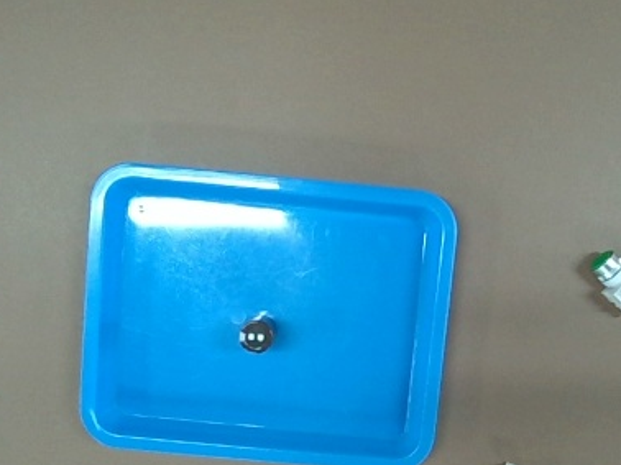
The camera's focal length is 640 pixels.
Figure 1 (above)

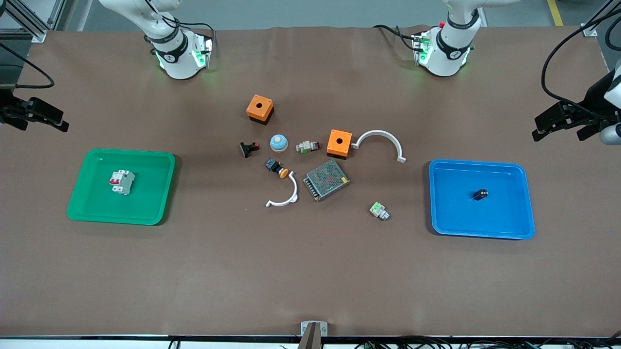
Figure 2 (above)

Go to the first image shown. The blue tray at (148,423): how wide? 33.3 cm
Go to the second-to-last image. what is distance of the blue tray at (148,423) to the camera 61.3 cm
